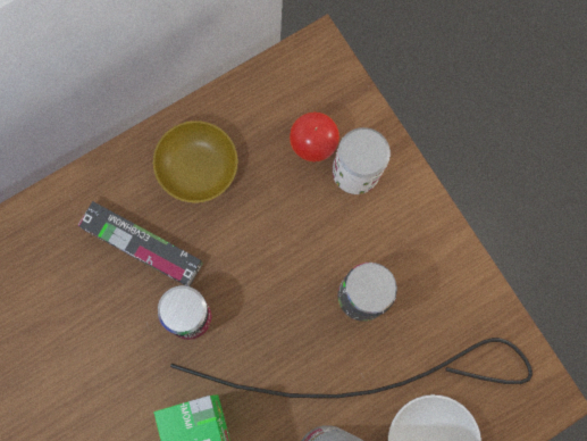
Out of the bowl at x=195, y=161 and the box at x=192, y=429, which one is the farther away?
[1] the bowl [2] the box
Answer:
[1]
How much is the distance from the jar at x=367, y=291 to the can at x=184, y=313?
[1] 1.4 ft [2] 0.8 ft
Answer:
[2]
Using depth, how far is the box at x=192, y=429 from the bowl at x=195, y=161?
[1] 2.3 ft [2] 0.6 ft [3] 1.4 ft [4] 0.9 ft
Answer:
[3]
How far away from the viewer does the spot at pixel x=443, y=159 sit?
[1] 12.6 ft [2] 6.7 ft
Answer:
[2]
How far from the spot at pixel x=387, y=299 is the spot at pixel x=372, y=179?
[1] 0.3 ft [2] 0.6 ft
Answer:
[2]
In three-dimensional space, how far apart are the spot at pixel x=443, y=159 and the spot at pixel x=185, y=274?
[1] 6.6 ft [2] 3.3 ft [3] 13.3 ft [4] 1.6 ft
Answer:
[2]
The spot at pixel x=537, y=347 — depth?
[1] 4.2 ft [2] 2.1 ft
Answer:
[1]
